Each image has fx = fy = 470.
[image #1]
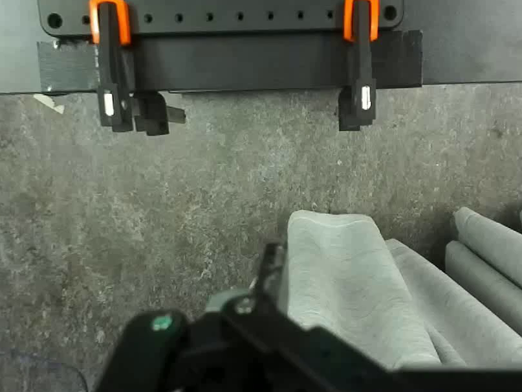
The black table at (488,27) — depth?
roughly 1.4 ft
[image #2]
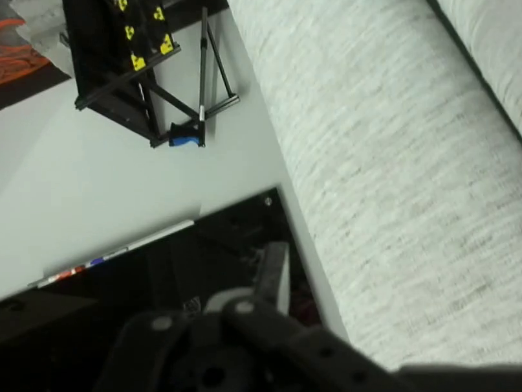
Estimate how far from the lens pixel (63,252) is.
roughly 6.4 ft
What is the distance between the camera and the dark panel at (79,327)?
roughly 6.0 ft
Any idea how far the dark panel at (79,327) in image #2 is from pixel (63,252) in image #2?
roughly 1.0 ft
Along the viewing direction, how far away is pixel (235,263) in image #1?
roughly 5.3 ft
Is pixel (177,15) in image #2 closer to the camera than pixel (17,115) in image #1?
no
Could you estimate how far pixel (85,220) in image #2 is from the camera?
roughly 6.5 ft
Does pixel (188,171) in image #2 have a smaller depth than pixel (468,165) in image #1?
no
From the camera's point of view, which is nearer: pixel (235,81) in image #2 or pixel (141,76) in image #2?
pixel (141,76) in image #2
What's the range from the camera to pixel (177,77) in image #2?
roughly 6.6 ft
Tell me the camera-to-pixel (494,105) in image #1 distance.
roughly 4.7 ft
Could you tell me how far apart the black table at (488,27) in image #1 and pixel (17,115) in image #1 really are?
roughly 5.0 ft
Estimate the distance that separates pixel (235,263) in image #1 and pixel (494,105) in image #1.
roughly 3.2 ft
